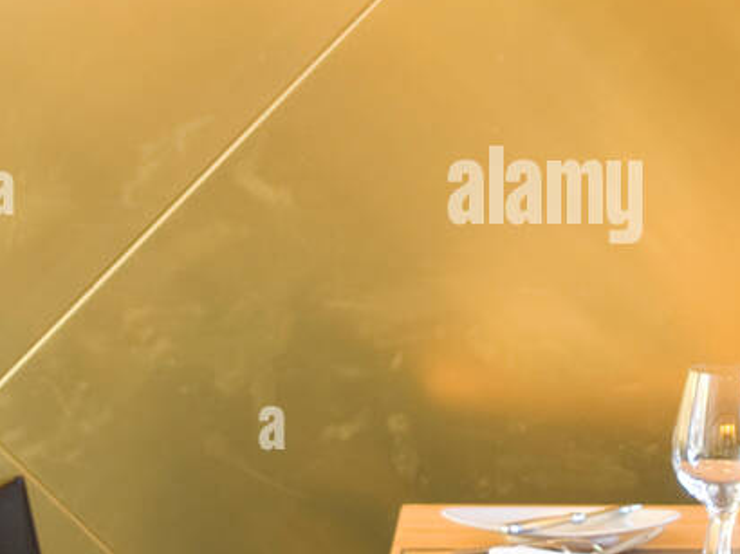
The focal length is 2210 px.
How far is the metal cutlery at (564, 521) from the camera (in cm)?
253.3
